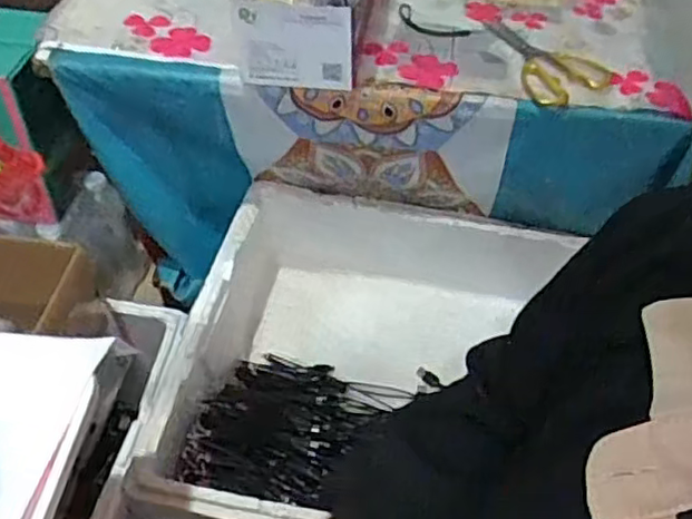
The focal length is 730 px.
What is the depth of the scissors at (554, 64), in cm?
85.7
